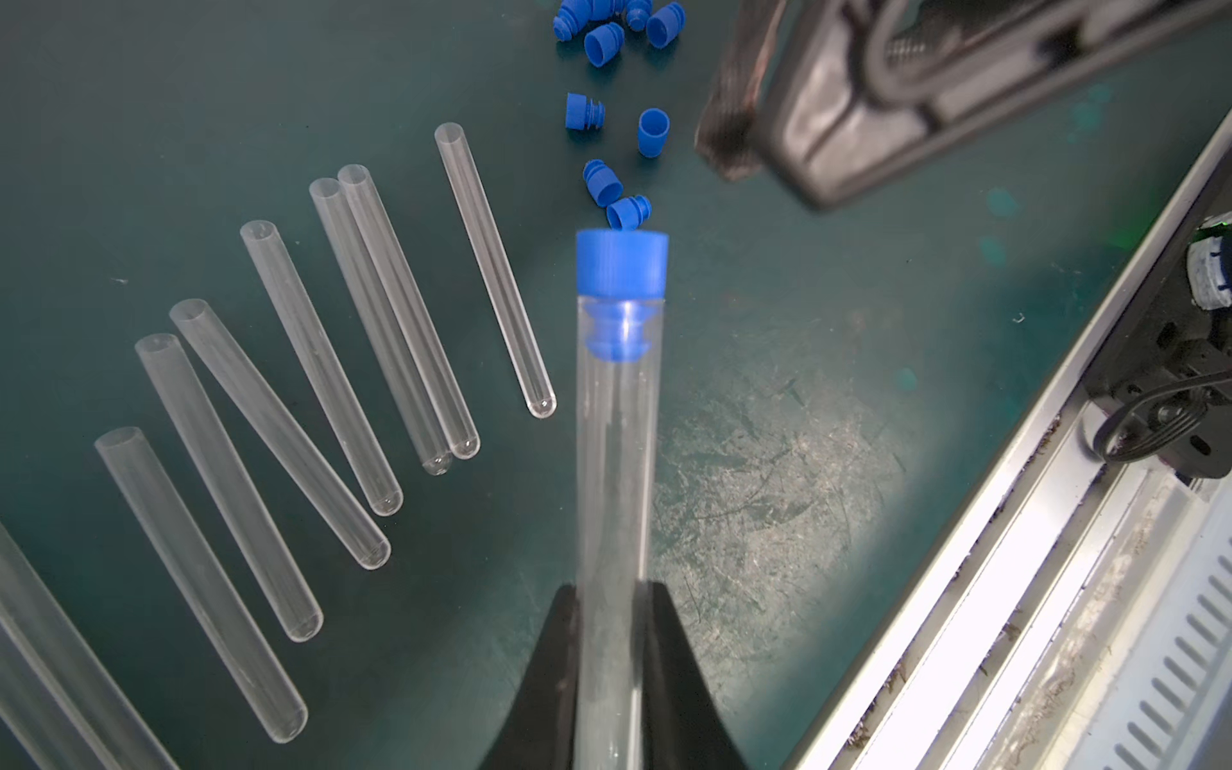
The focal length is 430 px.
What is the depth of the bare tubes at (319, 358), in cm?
20.8
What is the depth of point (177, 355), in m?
0.21
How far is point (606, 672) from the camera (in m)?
0.07
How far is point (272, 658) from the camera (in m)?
0.19
